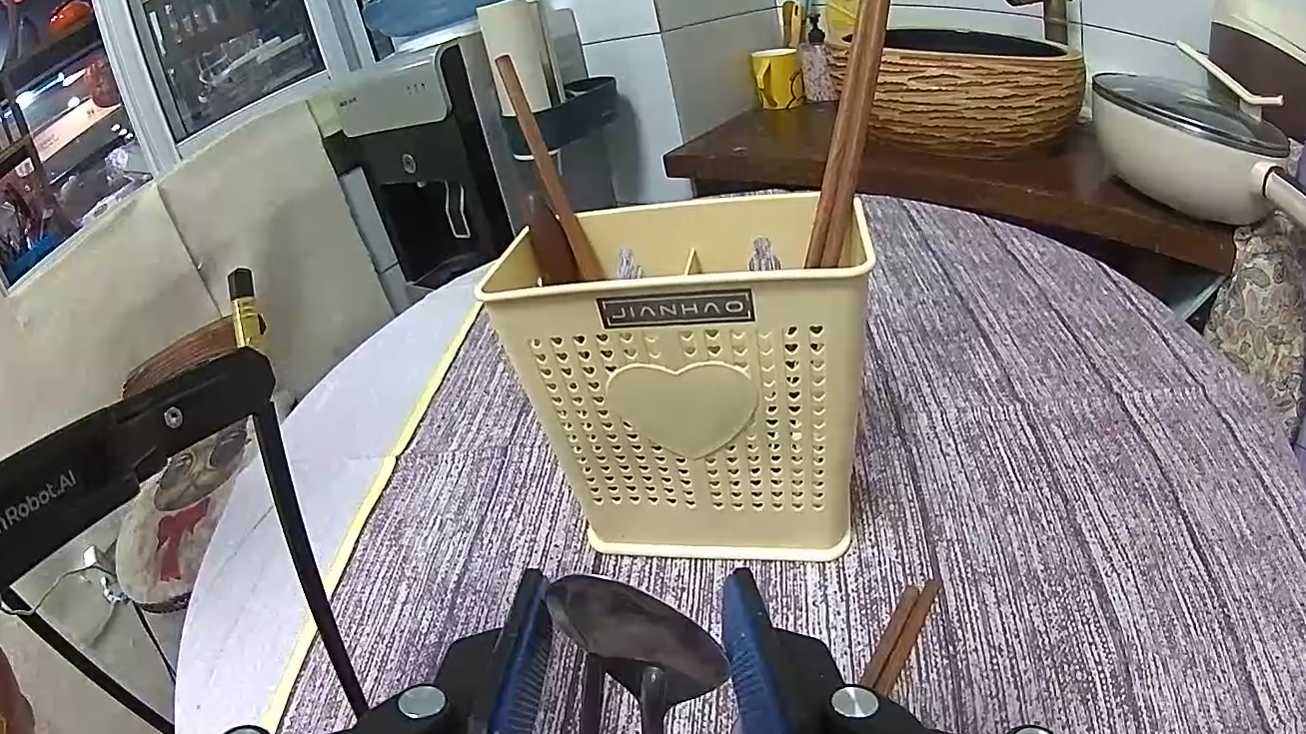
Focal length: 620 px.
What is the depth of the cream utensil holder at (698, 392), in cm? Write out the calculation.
True size ≈ 12.9 cm
Opposite edges: (513, 368), (862, 378)
Apparent size = √((862 − 513)² + (378 − 368)²) = 349 px
Depth = focal length × true size ÷ apparent size = 620 × 12.9 ÷ 349 = 22.9 cm
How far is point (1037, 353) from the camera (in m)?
0.348
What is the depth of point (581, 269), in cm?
25.8
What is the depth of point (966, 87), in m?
0.540
